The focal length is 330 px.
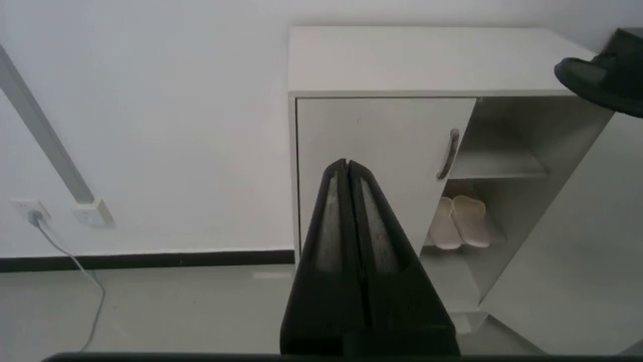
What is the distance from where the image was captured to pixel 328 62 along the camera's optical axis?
1.500ft

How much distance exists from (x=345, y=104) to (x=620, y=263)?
55.9cm

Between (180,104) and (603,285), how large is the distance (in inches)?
34.71

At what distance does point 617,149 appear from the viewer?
48.3cm

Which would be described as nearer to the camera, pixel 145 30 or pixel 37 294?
pixel 145 30

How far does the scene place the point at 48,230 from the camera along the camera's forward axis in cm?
92.1

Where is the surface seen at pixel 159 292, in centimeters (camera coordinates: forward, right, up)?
(98.8, -47.8, -32.1)

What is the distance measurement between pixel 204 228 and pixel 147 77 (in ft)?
1.47

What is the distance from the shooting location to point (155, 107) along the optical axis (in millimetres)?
691

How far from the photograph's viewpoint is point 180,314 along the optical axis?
3.106 ft

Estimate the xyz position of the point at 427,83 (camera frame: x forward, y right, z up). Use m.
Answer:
(0.415, 0.135, 0.125)

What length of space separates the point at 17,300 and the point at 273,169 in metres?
0.87

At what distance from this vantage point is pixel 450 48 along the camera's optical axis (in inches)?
20.35

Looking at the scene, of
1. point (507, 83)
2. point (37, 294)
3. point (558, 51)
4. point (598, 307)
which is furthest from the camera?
point (37, 294)

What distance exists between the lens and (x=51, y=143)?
0.72m

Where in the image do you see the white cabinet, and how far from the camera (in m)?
(422, 60), 0.475 m

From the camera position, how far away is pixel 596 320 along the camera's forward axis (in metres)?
0.65

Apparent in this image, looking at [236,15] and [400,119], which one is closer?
[400,119]
